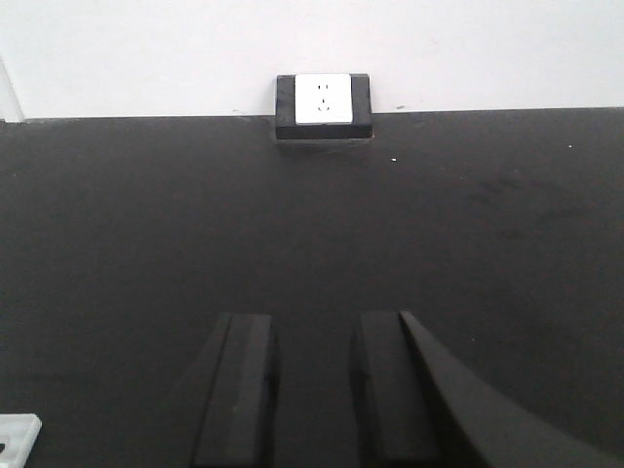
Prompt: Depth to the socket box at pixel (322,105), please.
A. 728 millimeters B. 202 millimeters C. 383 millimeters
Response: A. 728 millimeters

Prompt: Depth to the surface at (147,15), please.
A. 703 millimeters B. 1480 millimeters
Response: A. 703 millimeters

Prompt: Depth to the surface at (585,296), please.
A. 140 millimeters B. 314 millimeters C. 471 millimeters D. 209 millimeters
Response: C. 471 millimeters

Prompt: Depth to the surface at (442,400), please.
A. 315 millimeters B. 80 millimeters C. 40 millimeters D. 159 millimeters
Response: B. 80 millimeters

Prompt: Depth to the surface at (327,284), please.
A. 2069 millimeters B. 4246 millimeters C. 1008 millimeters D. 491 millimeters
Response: D. 491 millimeters

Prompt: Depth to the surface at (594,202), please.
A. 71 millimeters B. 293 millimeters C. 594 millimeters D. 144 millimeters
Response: C. 594 millimeters

